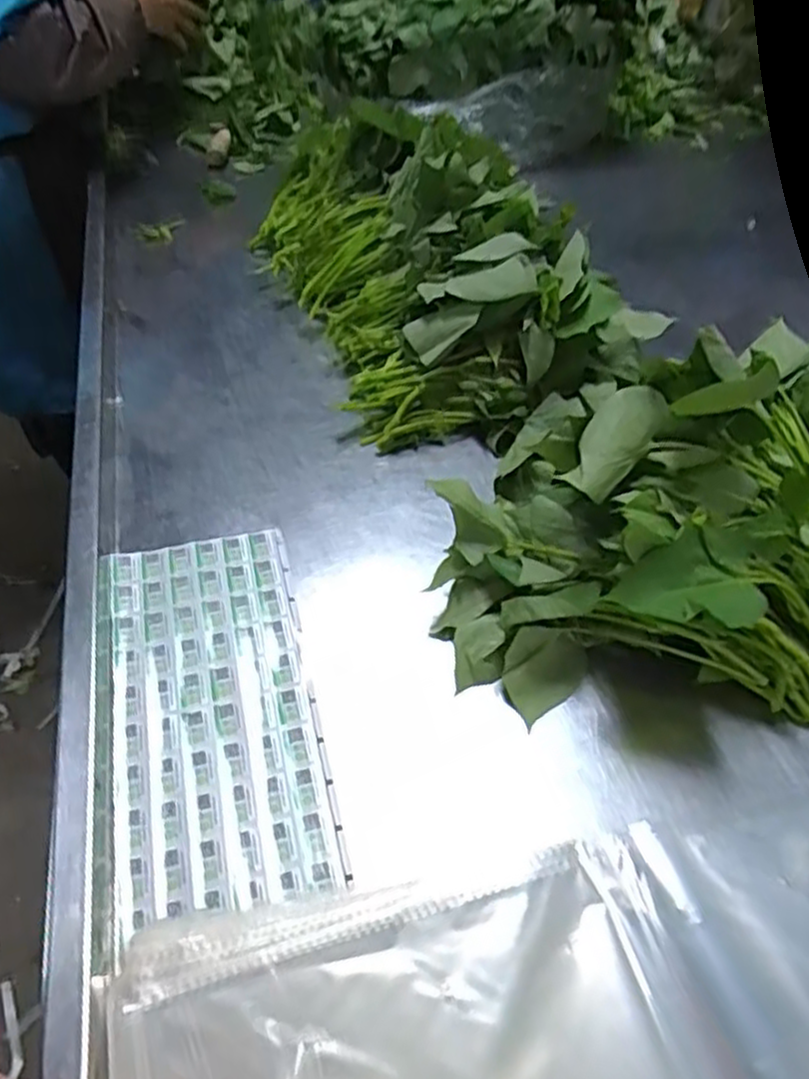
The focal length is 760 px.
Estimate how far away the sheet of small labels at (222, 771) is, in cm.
49.2
